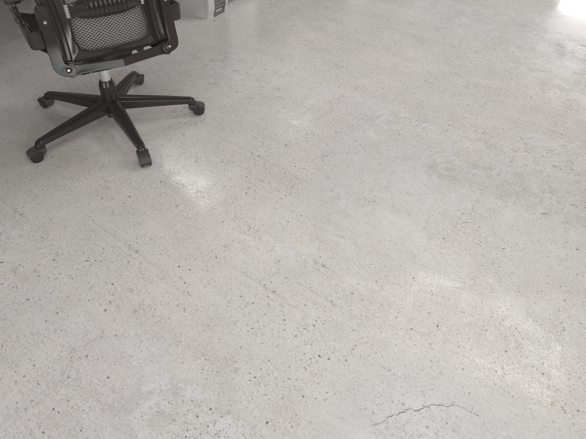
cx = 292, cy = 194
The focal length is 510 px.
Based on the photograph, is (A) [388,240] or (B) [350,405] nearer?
(B) [350,405]

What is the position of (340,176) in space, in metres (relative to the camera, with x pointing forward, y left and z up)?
(2.09, -0.20, 0.07)

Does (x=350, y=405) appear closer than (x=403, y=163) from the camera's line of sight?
Yes

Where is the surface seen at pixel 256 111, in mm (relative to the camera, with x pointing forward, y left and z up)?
(2469, 180, 403)

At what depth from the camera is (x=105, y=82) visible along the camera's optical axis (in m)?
2.19

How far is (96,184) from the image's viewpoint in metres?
2.00

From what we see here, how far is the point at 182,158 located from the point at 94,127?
19.1 inches

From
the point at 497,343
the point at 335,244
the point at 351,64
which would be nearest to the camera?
the point at 497,343

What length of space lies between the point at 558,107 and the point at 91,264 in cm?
232

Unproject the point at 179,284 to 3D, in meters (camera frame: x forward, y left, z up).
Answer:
(1.63, 0.36, -0.29)

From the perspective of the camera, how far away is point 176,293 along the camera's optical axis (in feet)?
5.27

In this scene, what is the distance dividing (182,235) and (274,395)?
0.69m

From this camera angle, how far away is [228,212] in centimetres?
191

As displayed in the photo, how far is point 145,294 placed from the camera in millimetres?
1600

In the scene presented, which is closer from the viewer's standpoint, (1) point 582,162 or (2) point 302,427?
(2) point 302,427

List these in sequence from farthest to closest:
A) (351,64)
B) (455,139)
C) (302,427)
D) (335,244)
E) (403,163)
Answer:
(351,64) → (455,139) → (403,163) → (335,244) → (302,427)

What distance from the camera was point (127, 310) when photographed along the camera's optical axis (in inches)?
61.1

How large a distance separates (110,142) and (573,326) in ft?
6.24

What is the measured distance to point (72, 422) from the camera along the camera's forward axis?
128 centimetres

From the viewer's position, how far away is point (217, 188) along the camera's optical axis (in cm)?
201

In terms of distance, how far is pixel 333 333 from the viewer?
1512 mm

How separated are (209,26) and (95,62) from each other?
1538mm

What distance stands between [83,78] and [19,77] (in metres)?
0.33
